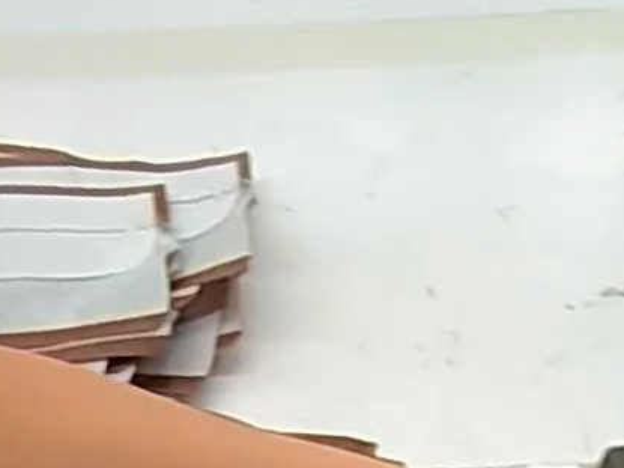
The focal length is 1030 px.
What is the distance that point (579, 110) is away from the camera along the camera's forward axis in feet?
2.338

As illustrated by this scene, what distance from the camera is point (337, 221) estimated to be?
0.643 meters

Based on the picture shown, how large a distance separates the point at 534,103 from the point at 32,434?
49.0 centimetres

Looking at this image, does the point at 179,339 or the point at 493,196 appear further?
the point at 493,196

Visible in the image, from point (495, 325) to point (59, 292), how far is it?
0.243 metres

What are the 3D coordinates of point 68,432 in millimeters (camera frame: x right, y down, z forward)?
(-77, 62, 318)

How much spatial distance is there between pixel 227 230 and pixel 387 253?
0.105 meters

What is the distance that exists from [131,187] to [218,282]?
0.105 meters

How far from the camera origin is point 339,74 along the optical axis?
72.7 cm

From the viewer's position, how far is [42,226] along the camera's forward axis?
588mm

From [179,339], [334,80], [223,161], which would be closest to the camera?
[179,339]

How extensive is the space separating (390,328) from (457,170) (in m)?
0.142

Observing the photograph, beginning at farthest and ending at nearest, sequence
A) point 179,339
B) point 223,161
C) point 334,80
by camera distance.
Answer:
point 334,80, point 223,161, point 179,339

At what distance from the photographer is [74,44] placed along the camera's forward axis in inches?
30.08

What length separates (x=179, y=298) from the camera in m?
0.559

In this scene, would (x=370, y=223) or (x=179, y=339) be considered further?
(x=370, y=223)

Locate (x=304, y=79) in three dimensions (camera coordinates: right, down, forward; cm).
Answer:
(-0.6, -10.8, 72.3)

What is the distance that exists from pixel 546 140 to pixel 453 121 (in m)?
0.063

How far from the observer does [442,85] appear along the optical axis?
72.2 cm

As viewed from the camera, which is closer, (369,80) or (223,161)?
(223,161)

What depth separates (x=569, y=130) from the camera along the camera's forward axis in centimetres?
70.0

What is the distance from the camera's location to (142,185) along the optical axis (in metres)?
0.625

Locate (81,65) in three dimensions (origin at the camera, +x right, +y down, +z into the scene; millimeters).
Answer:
(-165, -120, 737)
